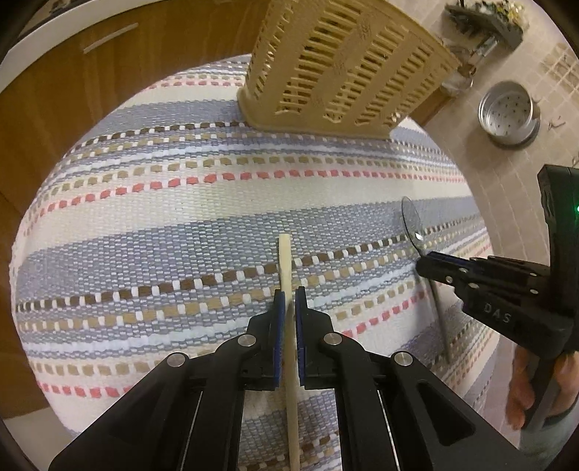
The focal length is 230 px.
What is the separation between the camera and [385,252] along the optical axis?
0.182 meters

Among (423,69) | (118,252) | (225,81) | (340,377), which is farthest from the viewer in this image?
(225,81)

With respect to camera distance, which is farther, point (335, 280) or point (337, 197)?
point (337, 197)

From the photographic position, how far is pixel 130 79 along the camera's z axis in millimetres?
320

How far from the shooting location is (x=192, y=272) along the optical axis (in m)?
0.124

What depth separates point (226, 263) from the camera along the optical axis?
134 millimetres

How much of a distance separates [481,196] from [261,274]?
32.26 inches

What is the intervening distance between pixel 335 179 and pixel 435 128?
1068 millimetres

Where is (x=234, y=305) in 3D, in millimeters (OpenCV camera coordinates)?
(-32, 41, 126)

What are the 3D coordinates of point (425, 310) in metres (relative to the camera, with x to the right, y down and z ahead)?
(0.127, 0.069, 0.176)

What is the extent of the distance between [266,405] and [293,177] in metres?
0.163

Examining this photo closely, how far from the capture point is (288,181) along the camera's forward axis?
6.83 inches

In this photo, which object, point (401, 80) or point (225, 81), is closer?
point (401, 80)

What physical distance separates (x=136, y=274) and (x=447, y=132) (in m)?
1.162

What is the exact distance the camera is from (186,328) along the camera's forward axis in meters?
0.111

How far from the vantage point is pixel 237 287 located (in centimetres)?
13.0

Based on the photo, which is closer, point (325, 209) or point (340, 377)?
point (340, 377)

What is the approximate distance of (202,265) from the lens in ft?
0.419

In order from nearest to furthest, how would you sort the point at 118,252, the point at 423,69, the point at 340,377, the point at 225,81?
the point at 340,377, the point at 118,252, the point at 423,69, the point at 225,81

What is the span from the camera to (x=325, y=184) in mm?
186

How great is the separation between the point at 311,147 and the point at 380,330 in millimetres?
167

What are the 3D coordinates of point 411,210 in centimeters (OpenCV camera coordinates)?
(13.2, -2.7, 22.0)

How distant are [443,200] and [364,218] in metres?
0.172
